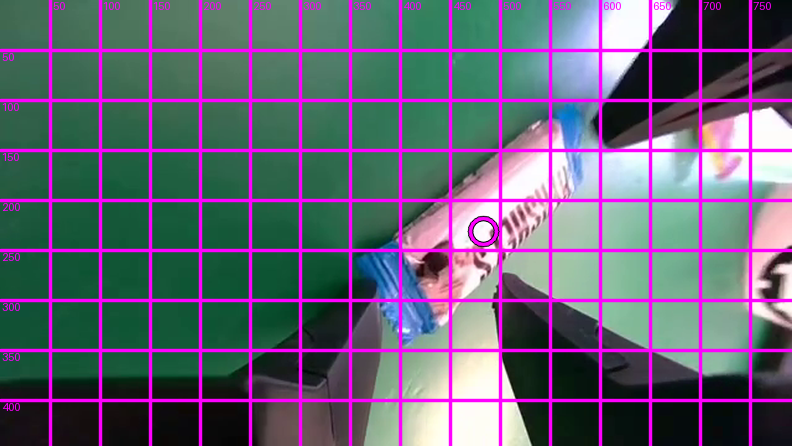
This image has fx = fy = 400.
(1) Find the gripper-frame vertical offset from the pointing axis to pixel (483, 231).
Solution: 1.5 centimeters up
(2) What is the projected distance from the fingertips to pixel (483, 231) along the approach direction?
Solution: 0.6 centimeters
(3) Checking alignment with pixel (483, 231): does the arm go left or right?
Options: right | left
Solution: right
